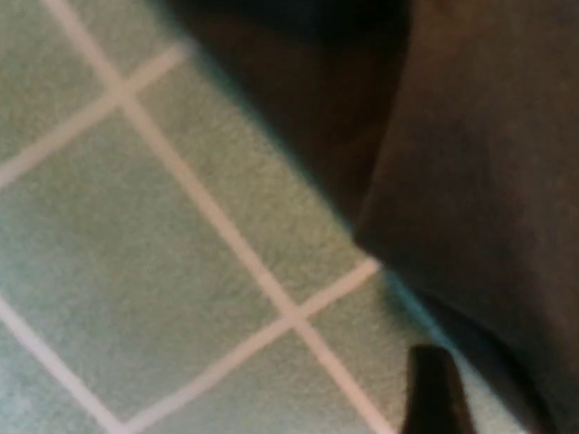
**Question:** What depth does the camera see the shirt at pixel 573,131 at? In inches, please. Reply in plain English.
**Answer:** Along the camera's viewing axis, the shirt at pixel 573,131 is 4.6 inches out.

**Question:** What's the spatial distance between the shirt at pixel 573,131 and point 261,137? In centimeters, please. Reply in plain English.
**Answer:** Point 261,137 lies at a distance from the shirt at pixel 573,131 of about 5.8 centimeters.

